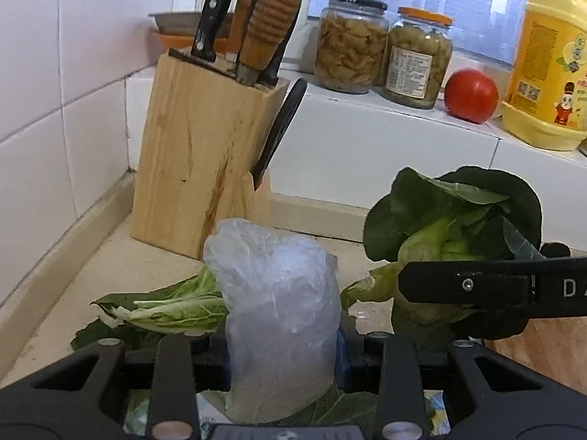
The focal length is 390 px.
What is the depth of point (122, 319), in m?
0.309
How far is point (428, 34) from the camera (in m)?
0.390
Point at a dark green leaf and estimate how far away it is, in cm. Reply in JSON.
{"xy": [383, 237], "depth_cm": 21.1}
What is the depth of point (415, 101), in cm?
42.9
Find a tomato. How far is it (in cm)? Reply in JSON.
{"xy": [471, 95], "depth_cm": 40.6}
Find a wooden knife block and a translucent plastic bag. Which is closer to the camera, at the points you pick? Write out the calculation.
Wooden knife block: pixel (208, 126), depth ≈ 33.4 cm
Translucent plastic bag: pixel (278, 287), depth ≈ 11.4 cm
Comparison: 11.4 < 33.4
Closer: translucent plastic bag
